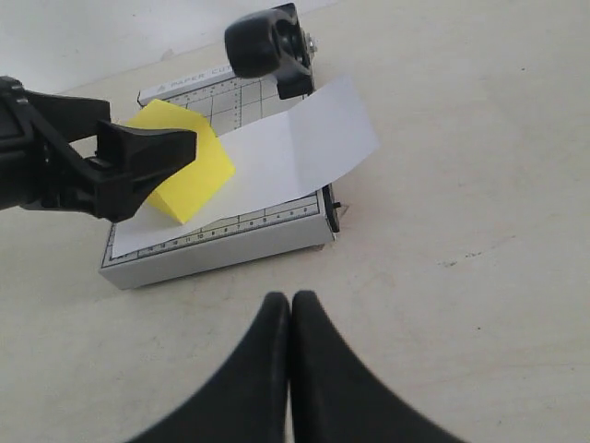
**Question:** Report the depth value at the spot at (552, 161). Report lengths in centimetres.
**Answer:** 32.7

**Question:** which one is more distant the spot at (55, 288) or the spot at (537, 275)
**Answer:** spot at (55, 288)

**Question:** what depth is the spot at (31, 167) at
Report lengths in centimetres.
**Answer:** 24.3

